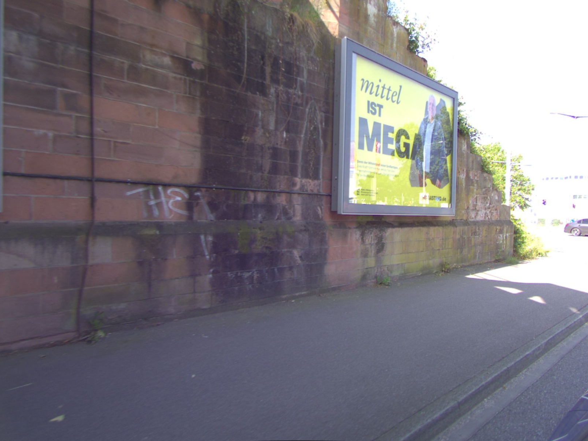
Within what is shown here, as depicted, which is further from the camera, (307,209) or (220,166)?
(307,209)

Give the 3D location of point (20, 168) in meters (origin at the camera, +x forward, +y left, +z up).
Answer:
(3.54, 2.62, 0.48)

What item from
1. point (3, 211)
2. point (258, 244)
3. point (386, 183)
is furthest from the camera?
point (386, 183)

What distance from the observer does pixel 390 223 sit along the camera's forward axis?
7280 mm

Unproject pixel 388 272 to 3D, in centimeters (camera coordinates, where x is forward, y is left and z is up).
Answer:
(724, -188, -100)

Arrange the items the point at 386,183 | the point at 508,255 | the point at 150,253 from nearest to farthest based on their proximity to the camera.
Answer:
the point at 150,253 → the point at 386,183 → the point at 508,255

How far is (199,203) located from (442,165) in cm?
576

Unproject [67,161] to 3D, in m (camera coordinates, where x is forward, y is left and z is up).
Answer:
(3.80, 2.34, 0.59)

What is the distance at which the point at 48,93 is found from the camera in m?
3.68

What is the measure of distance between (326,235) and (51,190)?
385 centimetres

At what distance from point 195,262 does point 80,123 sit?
196cm

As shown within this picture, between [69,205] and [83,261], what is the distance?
0.58 m

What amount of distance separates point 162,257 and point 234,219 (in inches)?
44.1

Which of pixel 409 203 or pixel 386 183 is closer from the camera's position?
pixel 386 183

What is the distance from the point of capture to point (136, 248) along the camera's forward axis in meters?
4.14

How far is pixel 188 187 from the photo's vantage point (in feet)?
15.2

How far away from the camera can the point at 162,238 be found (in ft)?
14.3

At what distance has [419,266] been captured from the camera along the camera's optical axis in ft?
26.1

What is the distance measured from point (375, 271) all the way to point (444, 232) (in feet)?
8.86

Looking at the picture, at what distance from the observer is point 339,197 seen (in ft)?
19.7

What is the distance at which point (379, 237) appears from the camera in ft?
23.0

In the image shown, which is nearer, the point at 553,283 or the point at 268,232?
the point at 268,232

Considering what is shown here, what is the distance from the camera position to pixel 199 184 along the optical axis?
4705 mm
